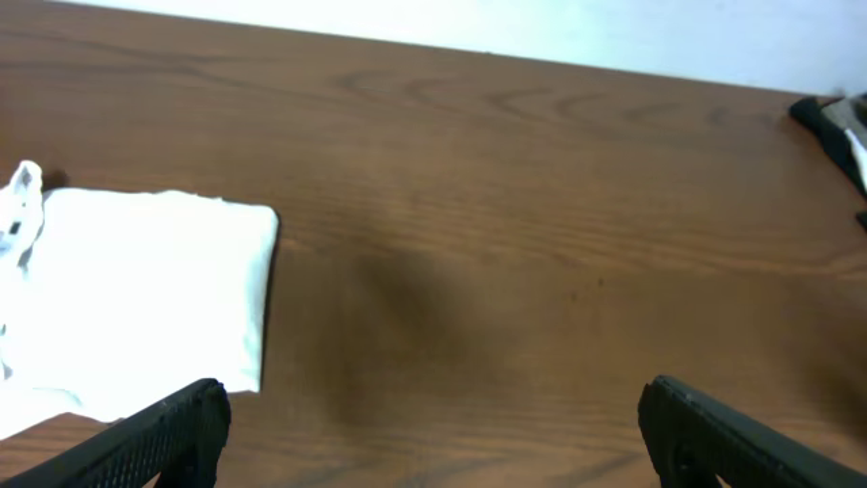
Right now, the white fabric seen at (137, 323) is 0.322 meters from the gripper tips.
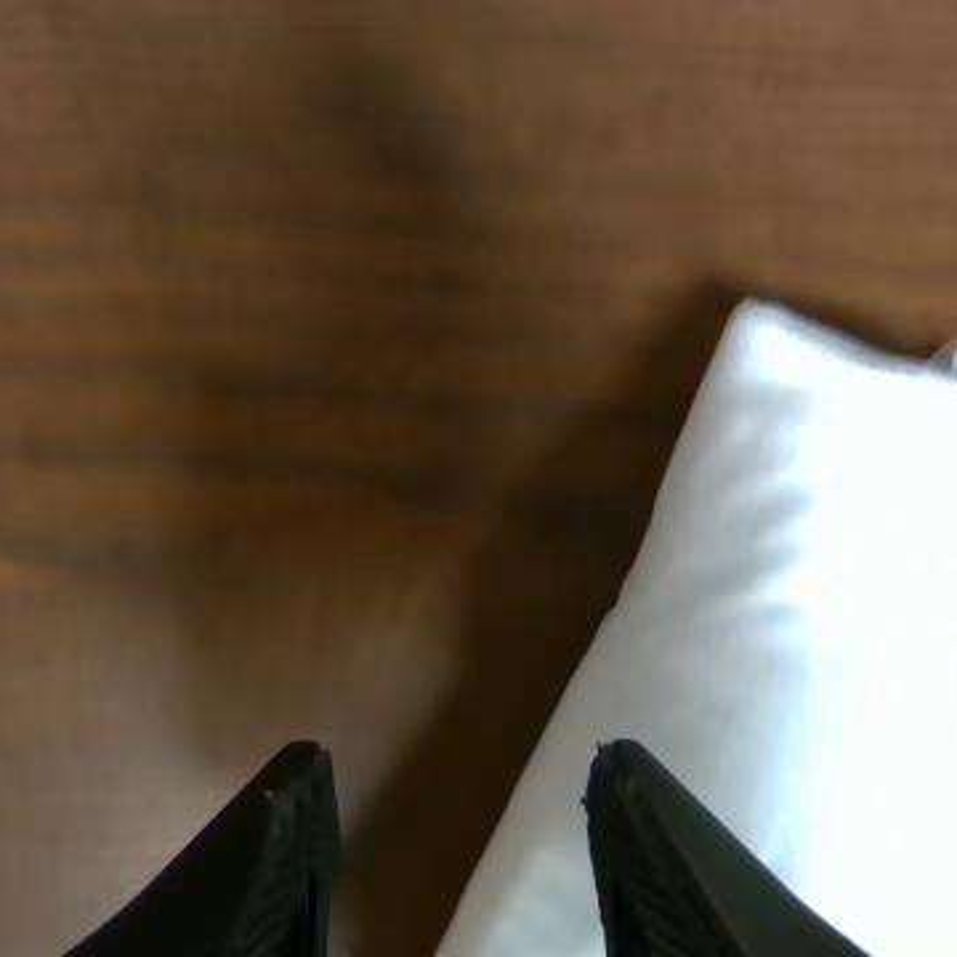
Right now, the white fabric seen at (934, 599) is 0.121 meters from the gripper tips.
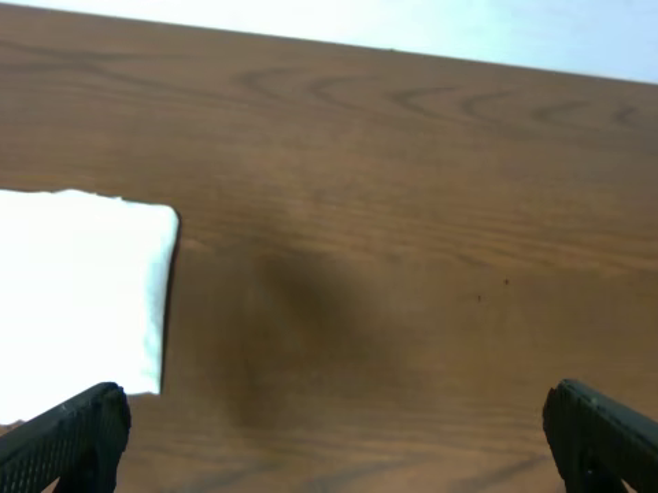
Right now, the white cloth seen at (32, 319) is 0.323 meters from the gripper tips.
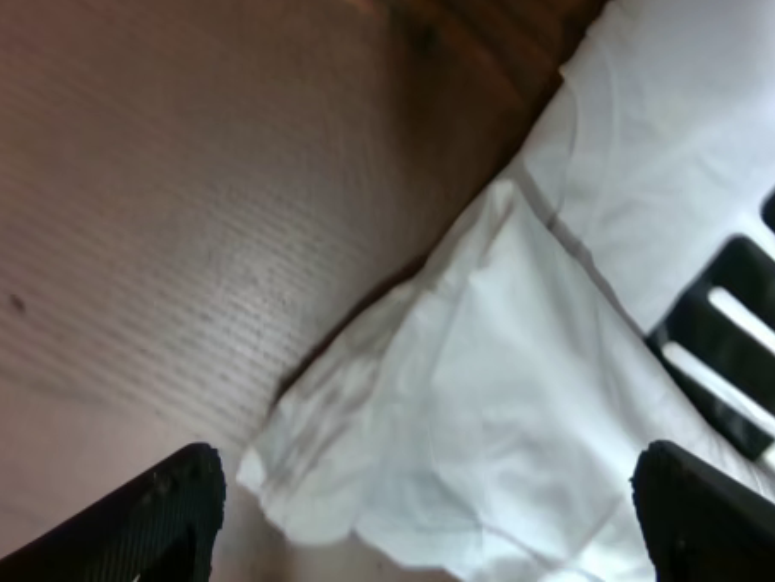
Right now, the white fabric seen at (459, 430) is 0.139 meters from the gripper tips.
